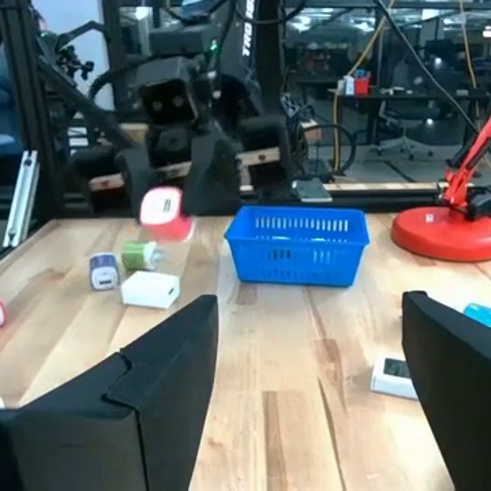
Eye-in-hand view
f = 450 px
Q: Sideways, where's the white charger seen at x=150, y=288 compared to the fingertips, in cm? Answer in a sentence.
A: Lining my fingers up with the white charger seen at x=150, y=288 takes a sideways move of 13.7 centimetres to the left.
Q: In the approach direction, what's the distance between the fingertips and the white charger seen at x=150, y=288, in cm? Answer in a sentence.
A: Depth-wise, along the approach, the white charger seen at x=150, y=288 lies in front of the fingers by 30.1 centimetres.
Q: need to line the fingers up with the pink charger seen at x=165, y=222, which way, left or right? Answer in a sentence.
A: Aligning the TCP with the pink charger seen at x=165, y=222 requires a shift to the left.
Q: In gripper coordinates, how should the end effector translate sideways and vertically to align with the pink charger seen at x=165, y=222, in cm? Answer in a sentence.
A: The in-plane displacement from the gripper axis to the pink charger seen at x=165, y=222 amounts to 9.0 centimetres to the left and 4.3 centimetres down.
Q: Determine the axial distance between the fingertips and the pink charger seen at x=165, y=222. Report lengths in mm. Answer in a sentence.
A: Counting only the direction the gripper points, the pink charger seen at x=165, y=222 is ahead of the jaw tips by 204 millimetres.
